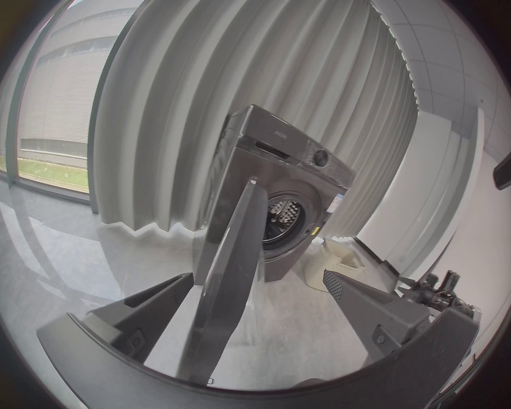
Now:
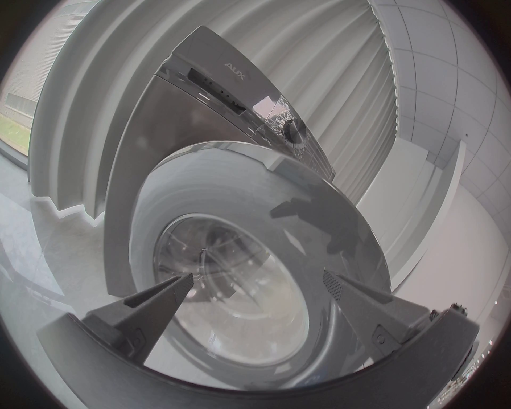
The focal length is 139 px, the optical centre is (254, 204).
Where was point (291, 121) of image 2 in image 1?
[317, 152]
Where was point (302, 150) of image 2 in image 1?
[327, 167]
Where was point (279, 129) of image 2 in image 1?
[310, 161]
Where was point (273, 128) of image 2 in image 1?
[307, 161]
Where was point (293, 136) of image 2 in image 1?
[320, 161]
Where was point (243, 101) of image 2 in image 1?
[288, 152]
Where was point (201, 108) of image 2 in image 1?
[267, 163]
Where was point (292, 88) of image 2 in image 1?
[310, 100]
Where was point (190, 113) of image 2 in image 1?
[260, 166]
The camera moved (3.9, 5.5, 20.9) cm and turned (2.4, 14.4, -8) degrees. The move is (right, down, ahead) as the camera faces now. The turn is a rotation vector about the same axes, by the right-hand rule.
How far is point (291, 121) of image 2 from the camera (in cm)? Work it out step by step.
Match in image 1: (317, 152)
Lens distortion: too large to triangulate
Depth ≈ 28.2 cm
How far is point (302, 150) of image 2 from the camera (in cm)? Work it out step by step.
Match in image 1: (327, 167)
Lens distortion: too large to triangulate
Depth ≈ 33.6 cm
